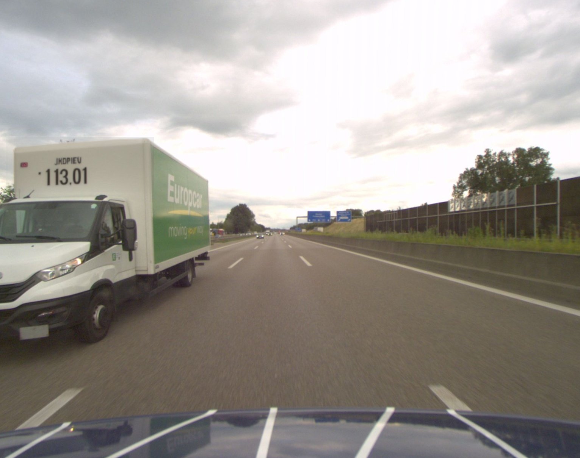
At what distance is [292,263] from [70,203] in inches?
483

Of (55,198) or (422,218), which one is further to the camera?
(422,218)

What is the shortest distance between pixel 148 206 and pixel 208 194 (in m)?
5.98

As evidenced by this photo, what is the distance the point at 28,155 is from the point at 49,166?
1.48ft

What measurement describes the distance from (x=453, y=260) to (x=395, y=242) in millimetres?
6585

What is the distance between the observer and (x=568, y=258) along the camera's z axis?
7911 millimetres

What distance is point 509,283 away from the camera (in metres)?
8.74

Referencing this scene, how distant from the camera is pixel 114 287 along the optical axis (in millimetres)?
5370

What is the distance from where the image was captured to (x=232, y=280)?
38.9ft

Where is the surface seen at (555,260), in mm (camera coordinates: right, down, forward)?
(5579, 678, 7626)

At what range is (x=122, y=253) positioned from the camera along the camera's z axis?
233 inches

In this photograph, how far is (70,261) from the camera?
4.53 meters

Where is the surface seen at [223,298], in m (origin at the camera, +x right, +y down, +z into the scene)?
(-1.76, 1.78, 8.72)

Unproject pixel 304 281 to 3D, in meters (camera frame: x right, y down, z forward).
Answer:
(0.41, 1.74, 11.35)

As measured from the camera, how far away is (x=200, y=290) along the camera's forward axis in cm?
998

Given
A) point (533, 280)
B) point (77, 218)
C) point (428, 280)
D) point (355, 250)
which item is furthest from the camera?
point (355, 250)

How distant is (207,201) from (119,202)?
222 inches

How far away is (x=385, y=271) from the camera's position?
13.3 meters

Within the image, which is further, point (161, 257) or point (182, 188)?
point (182, 188)

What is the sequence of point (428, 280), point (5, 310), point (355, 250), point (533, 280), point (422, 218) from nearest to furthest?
point (5, 310)
point (533, 280)
point (428, 280)
point (355, 250)
point (422, 218)

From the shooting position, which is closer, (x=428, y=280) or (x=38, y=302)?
(x=38, y=302)

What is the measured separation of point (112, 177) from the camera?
20.7 ft

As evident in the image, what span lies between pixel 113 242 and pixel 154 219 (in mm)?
920
